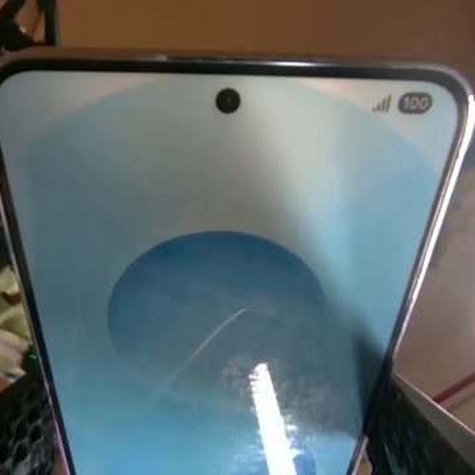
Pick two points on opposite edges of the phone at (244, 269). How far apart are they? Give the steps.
Actual span ~ 6.8 cm
Edge pixels: (15, 260), (421, 276)
Apparent span = sqrt((421 - 15)**2 + (276 - 260)**2) = 406 px
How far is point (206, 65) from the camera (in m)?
0.057
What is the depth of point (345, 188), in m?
0.065
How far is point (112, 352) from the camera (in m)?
0.078
